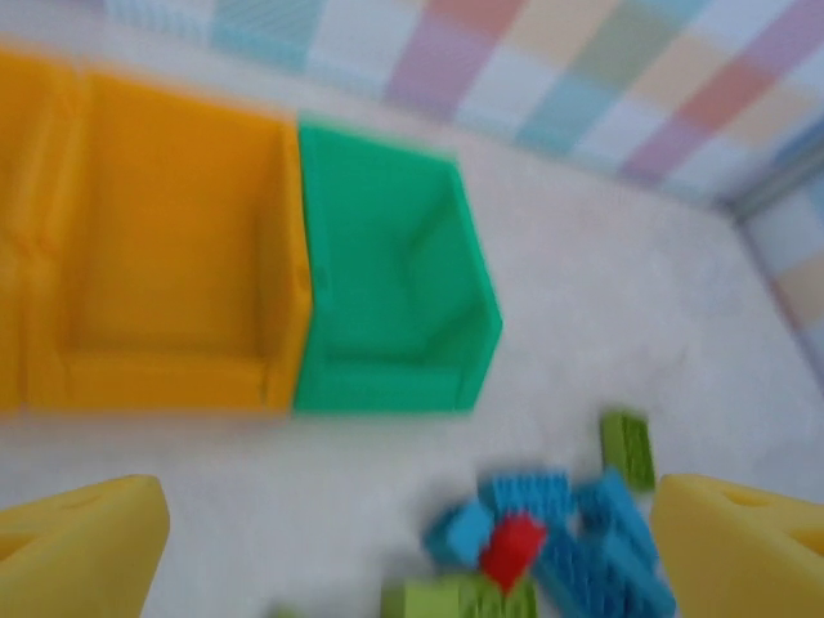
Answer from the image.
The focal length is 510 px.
Which of the small green brick at (625, 434) or the blue brick at (456, 540) survives longer if the picture is cropped downward from its top? -> the blue brick
If this photo were printed across a two-page spread, which page would the small green brick at (625, 434) be on, right or left? -> right
Which way would a fan aimed from the blue brick at (456, 540) at the small green brick at (625, 434) push the air, right or left as seen by the camera? -> right
If the robot collected items in top-down order as shown in the photo, which of the small red lego at (519, 537) or the small green brick at (625, 434) would be collected earlier? -> the small green brick
